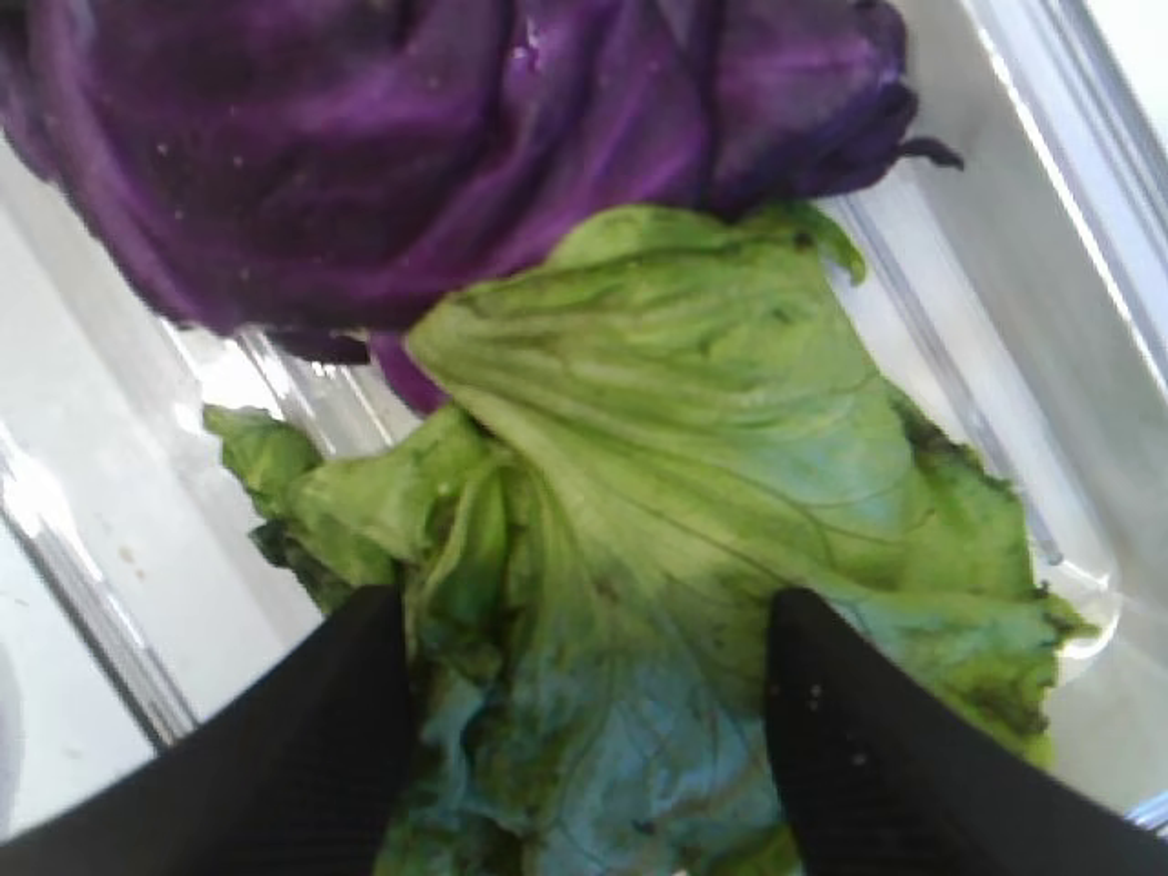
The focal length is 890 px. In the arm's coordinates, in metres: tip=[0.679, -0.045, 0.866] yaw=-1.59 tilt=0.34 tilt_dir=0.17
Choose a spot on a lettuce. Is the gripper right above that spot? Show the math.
Lettuce: pixel (694, 546)
Spot straight below the gripper: (587, 657)
Error right in the picture ~ 0.014 m
Error up in the picture ~ 0.015 m
Picture right, in the arm's axes = (cos(yaw), sin(yaw)) = (cos(-1.59), sin(-1.59)) = (-0.019, -1.000)
Picture up, in the arm's axes = (-sin(yaw), cos(yaw)) = (1.000, -0.019)
Move = error right * picture right + error up * picture up = 0.014 * (-0.019, -1.000) + 0.015 * (1.000, -0.019) = (0.015, -0.014) m
Goal = tip + move = (0.679, -0.045) + (0.015, -0.014) = (0.694, -0.059) m
Length of the move = sqrt(0.015**2 + (-0.014)**2) = 0.021 m
Lined up (within 0.02 m)? 0.021 >= 0.02, so no
